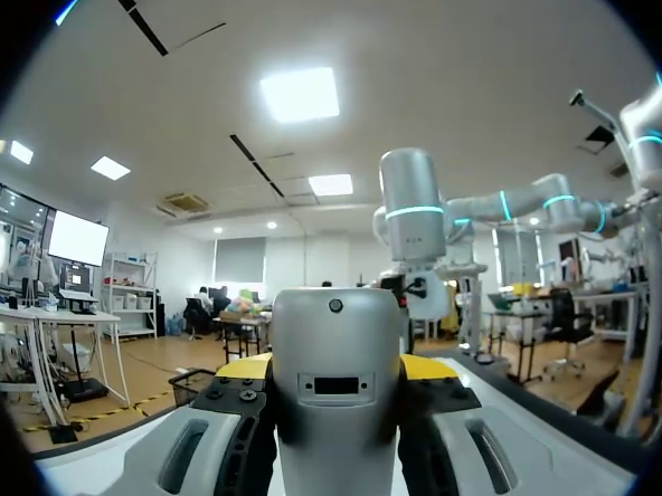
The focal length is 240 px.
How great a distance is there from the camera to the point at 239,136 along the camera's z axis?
2265 mm

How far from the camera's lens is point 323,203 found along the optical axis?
13.725 ft

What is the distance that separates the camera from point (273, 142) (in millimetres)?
2451

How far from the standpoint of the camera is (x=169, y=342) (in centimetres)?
337.8

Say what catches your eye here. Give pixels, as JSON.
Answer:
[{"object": "probe", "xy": [336, 393]}]

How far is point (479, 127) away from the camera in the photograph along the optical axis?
1.980 metres

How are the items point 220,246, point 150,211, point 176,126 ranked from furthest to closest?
point 220,246 > point 150,211 > point 176,126

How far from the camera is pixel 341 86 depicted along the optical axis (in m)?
1.693

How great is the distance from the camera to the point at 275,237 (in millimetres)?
5293

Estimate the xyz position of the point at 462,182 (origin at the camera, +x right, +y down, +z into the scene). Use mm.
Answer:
(2052, -1049, 3221)

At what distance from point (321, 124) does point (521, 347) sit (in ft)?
9.582

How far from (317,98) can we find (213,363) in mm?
3358

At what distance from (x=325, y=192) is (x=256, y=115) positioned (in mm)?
1936

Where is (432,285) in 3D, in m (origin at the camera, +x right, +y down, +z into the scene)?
(0.154, 0.057, 0.335)

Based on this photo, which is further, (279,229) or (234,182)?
(279,229)

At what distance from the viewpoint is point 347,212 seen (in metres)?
4.436

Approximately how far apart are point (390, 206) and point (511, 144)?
2.998 metres

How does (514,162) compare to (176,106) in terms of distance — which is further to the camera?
(514,162)
